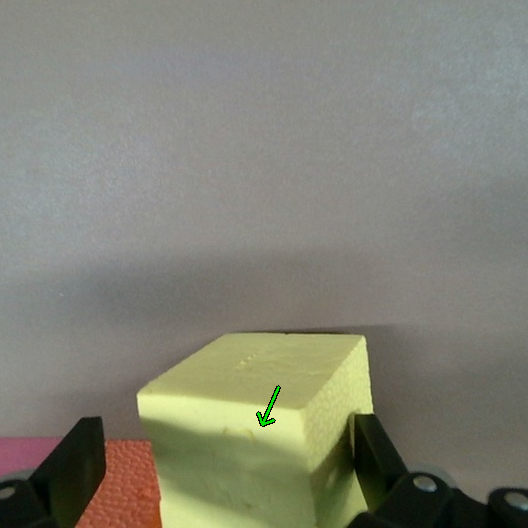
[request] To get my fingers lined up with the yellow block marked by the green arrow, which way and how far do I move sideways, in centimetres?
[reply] Right by 1.1 centimetres
